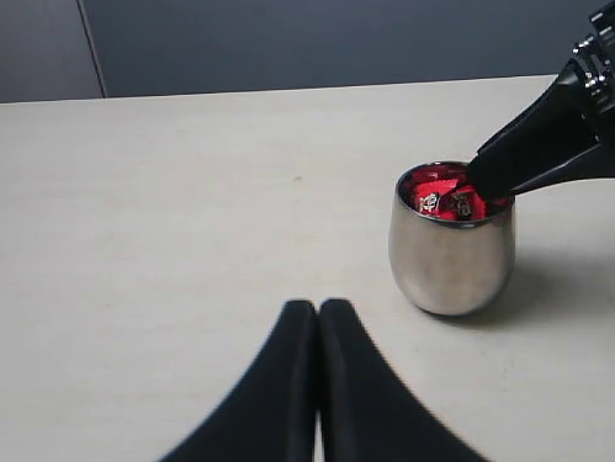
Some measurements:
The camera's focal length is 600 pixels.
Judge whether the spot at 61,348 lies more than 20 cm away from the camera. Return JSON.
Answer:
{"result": true}
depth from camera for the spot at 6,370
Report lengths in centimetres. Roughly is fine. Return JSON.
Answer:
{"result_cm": 38}
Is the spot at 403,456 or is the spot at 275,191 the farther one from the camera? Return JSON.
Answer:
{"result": "spot at 275,191"}
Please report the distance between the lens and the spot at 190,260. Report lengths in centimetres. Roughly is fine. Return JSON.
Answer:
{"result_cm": 46}
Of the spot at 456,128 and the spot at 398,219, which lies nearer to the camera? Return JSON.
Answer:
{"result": "spot at 398,219"}
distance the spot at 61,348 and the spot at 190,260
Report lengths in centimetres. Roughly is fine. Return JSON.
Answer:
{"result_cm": 11}
